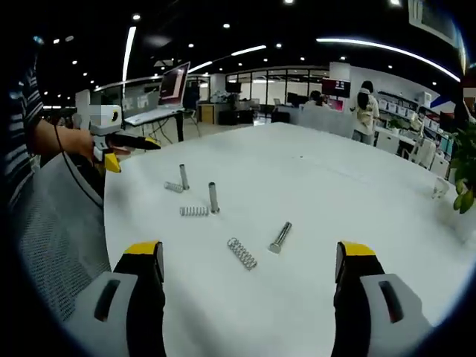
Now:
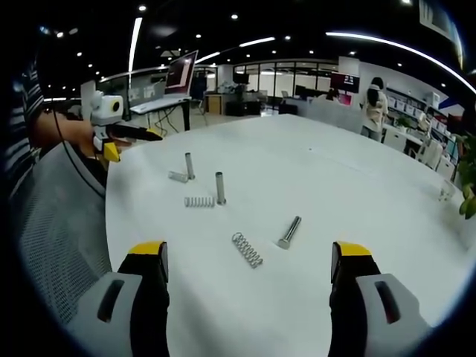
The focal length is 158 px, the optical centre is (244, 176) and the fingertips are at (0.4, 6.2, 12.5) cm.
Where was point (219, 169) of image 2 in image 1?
[212, 179]
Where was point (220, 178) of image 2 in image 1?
[213, 188]
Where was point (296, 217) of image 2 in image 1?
[286, 222]
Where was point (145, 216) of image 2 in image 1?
[142, 225]
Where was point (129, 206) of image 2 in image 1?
[127, 216]
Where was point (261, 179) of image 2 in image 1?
[253, 188]
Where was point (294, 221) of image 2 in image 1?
[285, 226]
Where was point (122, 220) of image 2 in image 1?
[121, 230]
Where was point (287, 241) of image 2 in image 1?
[278, 245]
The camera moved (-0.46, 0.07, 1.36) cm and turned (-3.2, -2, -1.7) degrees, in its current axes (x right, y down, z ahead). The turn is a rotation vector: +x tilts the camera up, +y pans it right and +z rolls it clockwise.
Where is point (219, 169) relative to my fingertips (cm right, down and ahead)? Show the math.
Same point in image 1: (212, 179)
Lens distortion: small
Without the rotation = (212, 179) rotated by (3.2, 2, 1.7) degrees = (218, 169)
Shift in x = 218 − 219 = -1 px, too small to triangulate
Depth ≈ 37.3 cm
Right of the camera = (x − centre x) × depth / focal length = (219 − 244) × 37.3 / 158 = -5.9 cm
Down from the camera = (y − centre y) × depth / focal length = (169 − 176) × 37.3 / 158 = -1.7 cm
From the fingertips = (right, down, depth) − fingertips = (-5.9, -1.7, 37.3) − (0.4, 6.2, 12.5) = (-6.3, -7.9, 24.8) cm
Is that point where the fingertips would close? no
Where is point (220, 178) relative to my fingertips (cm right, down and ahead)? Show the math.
Same point in image 1: (213, 188)
Lens distortion: small
Without the rotation = (213, 188) rotated by (3.2, 2, 1.7) degrees = (219, 178)
Shift in x = 219 − 220 = -1 px, too small to triangulate
Depth ≈ 24.0 cm
Right of the camera = (x − centre x) × depth / focal length = (220 − 244) × 24.0 / 158 = -3.6 cm
Down from the camera = (y − centre y) × depth / focal length = (178 − 176) × 24.0 / 158 = 0.3 cm
From the fingertips = (right, down, depth) − fingertips = (-3.6, 0.3, 24.0) − (0.4, 6.2, 12.5) = (-4.0, -5.9, 11.5) cm
Is that point where the fingertips would close? no
